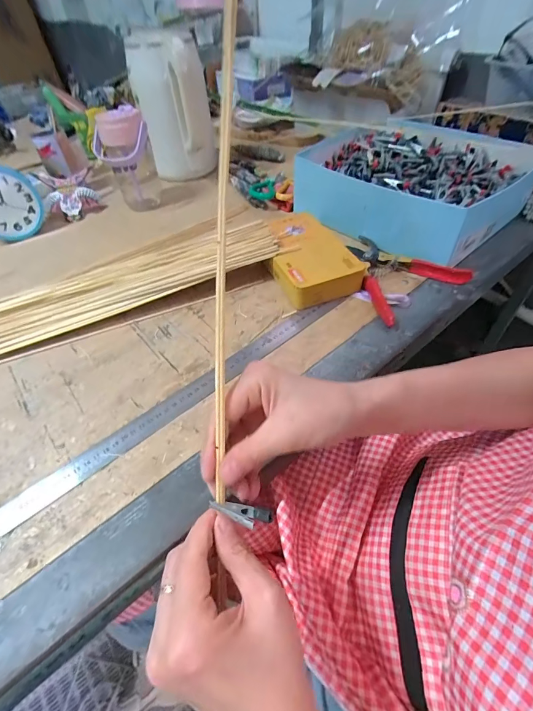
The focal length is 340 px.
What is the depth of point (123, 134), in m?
0.57
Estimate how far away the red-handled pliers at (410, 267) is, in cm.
49.9
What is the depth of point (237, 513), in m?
0.21
